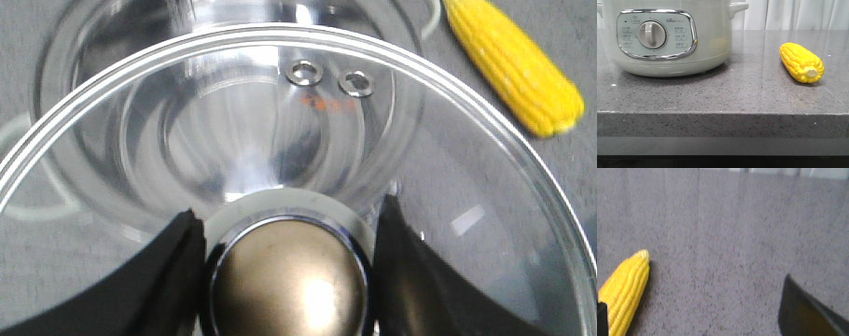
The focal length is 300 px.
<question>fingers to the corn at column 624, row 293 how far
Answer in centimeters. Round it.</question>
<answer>~23 cm</answer>
